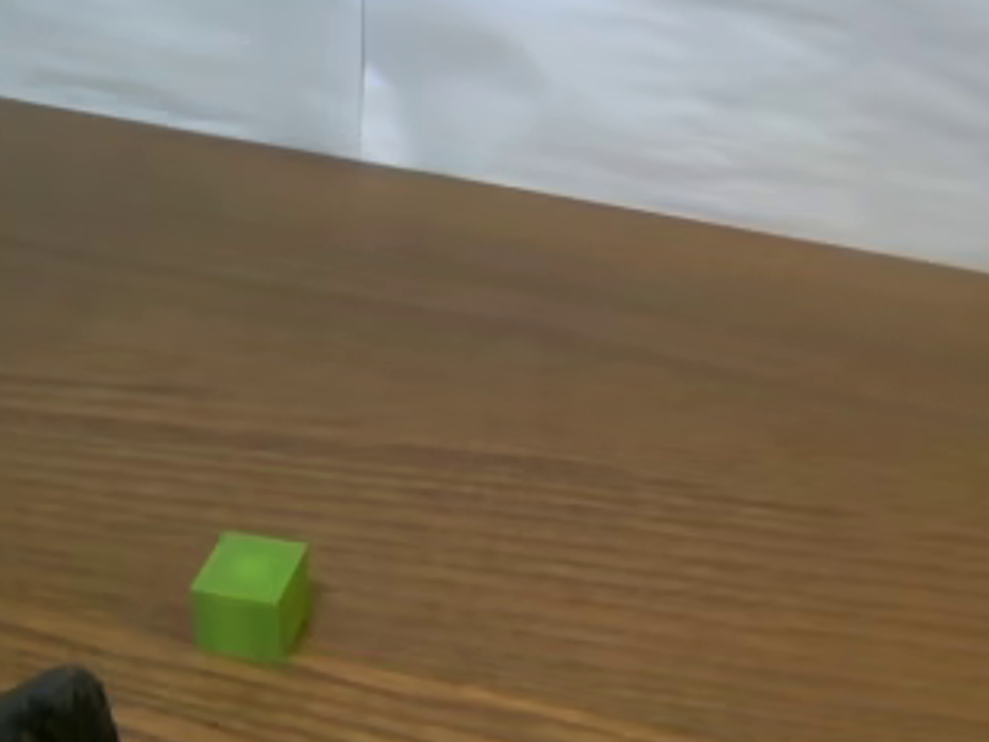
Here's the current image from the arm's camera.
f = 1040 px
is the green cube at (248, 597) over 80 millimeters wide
No
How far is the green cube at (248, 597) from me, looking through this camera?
303 millimeters
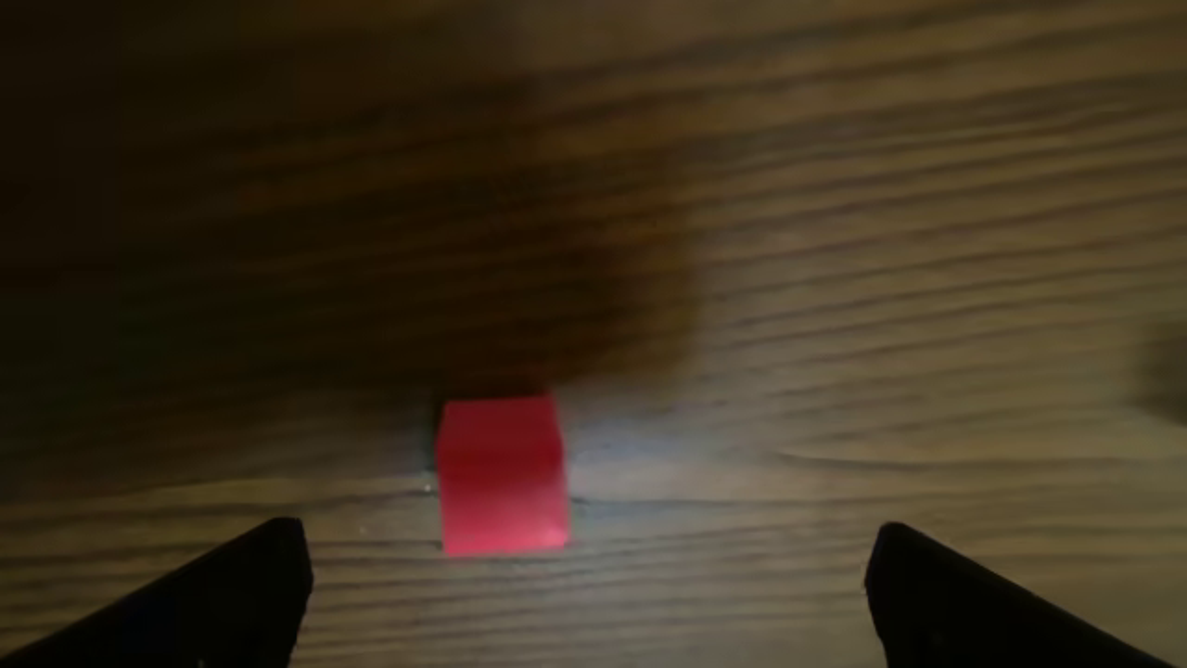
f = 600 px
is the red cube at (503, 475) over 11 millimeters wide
Yes
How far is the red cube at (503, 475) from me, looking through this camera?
121 millimeters
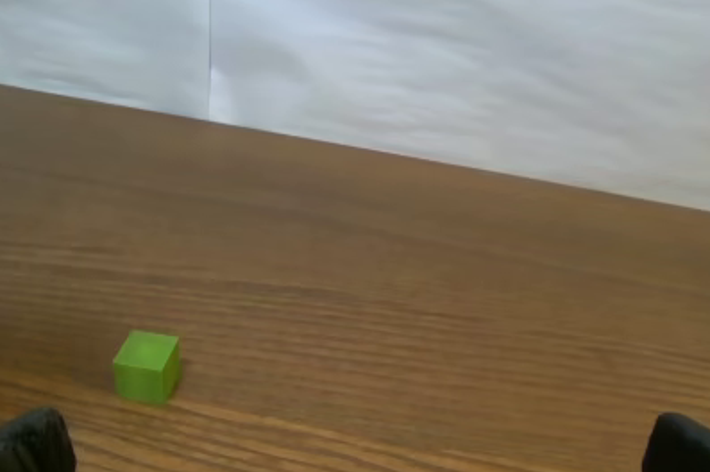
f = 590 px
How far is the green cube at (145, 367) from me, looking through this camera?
303 millimeters
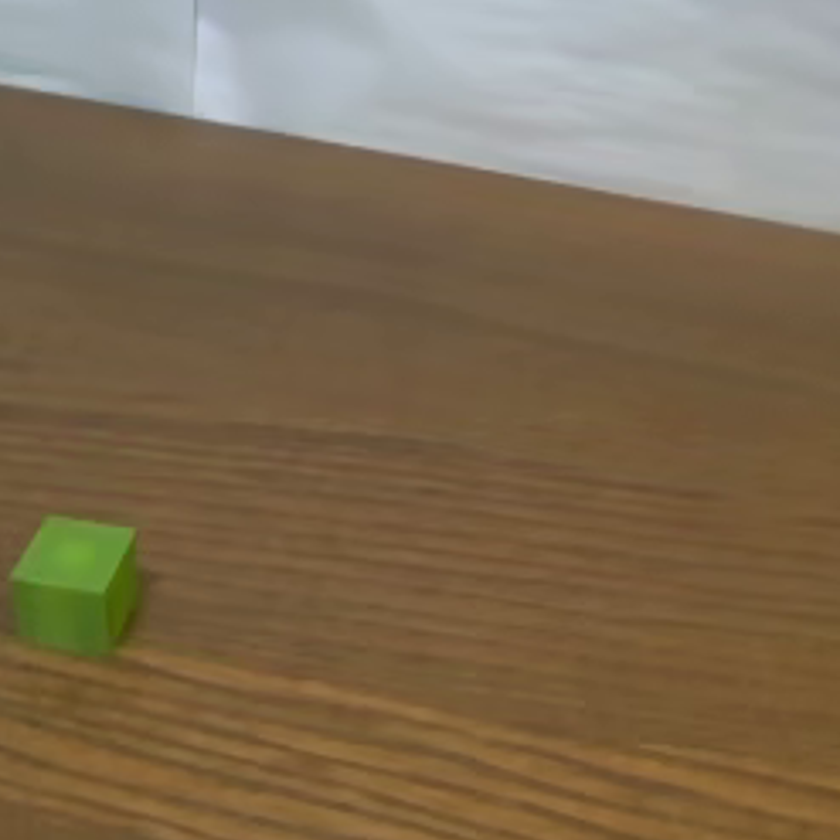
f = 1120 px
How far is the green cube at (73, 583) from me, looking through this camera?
304 millimeters
